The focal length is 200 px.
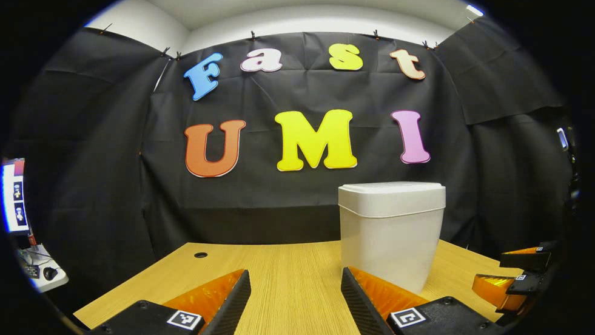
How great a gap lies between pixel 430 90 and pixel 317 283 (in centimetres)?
111.7

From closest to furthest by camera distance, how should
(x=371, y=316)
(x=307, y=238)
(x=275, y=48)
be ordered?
(x=371, y=316), (x=307, y=238), (x=275, y=48)

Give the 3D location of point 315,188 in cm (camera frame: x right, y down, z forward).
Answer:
(6.8, 9.1, 74.1)

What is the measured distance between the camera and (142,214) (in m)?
0.654

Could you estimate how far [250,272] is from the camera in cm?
43.6

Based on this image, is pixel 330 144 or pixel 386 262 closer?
pixel 386 262

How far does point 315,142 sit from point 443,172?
2.097 ft

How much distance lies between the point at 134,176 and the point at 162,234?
334 mm

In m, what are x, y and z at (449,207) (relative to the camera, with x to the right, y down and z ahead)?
(0.738, 0.186, 0.704)

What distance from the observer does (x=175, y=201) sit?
2.325 ft

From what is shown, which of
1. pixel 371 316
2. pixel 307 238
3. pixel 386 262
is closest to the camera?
pixel 371 316

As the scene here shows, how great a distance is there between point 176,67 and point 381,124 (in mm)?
1172

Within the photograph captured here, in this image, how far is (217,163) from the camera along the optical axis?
2.515ft

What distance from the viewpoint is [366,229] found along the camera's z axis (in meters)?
0.270

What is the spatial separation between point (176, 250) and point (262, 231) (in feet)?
1.146

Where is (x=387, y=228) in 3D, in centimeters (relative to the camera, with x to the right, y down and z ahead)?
(13.7, 10.1, 25.7)

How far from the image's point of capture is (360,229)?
0.921ft

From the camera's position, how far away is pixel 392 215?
0.256m

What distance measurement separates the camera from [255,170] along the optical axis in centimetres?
76.4

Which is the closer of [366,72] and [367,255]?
[367,255]

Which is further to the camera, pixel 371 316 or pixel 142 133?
pixel 142 133

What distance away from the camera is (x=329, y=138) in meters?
0.790

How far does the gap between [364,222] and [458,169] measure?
0.850m
